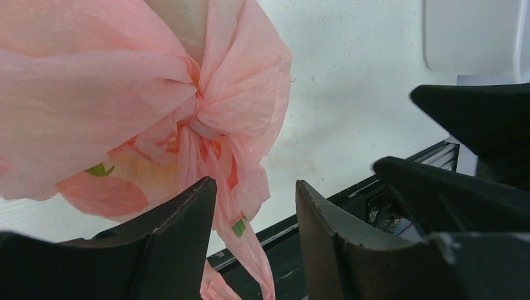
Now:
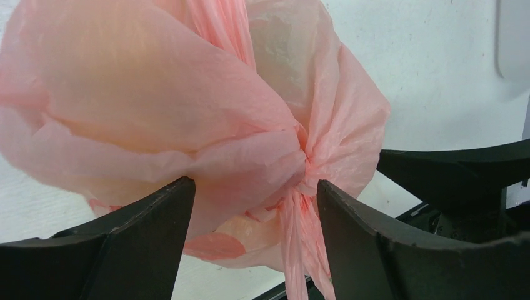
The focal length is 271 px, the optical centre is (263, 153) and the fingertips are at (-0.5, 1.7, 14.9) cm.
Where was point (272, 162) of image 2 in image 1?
[151, 84]
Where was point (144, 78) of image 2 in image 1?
out of view
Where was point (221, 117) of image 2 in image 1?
[89, 26]
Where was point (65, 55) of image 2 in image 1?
out of view
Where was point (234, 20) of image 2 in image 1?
out of view
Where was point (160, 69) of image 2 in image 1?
out of view
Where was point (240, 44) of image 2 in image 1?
out of view
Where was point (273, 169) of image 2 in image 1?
[153, 92]
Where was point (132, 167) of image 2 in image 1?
out of view
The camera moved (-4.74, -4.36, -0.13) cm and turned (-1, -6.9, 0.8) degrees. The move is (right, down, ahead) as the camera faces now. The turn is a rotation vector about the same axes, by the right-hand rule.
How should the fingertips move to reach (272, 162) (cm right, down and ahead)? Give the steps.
Match in image 1: (151, 84)
Lens distortion: small
Without the rotation = (151, 84) rotated by (1, 6.9, -0.8) degrees = (186, 83)
Parallax in x = 186 − 272 = -86 px
Pixels from centre = 186 − 263 = -77 px
Depth = (focal length × move right − pixels from centre × move ahead) ÷ parallax = (271 × (-4.74) − (-77) × (-0.13)) ÷ (-86) = (-1284.54 − 10.01) ÷ (-86) = -1294.55 ÷ (-86) = 15.1 cm
Right of the camera = (x − centre x) × depth ÷ focal length = (272 − 263) × 15.1 ÷ 271 = 0.5 cm
Down from the camera = (y − centre y) × depth ÷ focal length = (162 − 153) × 15.1 ÷ 271 = 0.5 cm
Offset = (right, down, depth) − fingertips = (0.5, 0.5, 15.1) − (-0.5, 1.7, 14.9) = (1.0, -1.2, 0.2) cm
If I closed now, would that point be between the fingertips? maybe
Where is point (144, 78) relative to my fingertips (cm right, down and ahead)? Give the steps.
Match in image 1: out of view, so can't triangulate
Estimated depth ≈ 13.4 cm
Right of the camera = (x − centre x) × depth ÷ focal length = (144 − 263) × 13.4 ÷ 271 = -5.9 cm
Down from the camera = (y − centre y) × depth ÷ focal length = (78 − 153) × 13.4 ÷ 271 = -3.7 cm
Offset = (right, down, depth) − fingertips = (-5.9, -3.7, 13.4) − (-0.5, 1.7, 14.9) = (-5.4, -5.4, -1.5) cm
If I closed now, would that point be between the fingertips? no
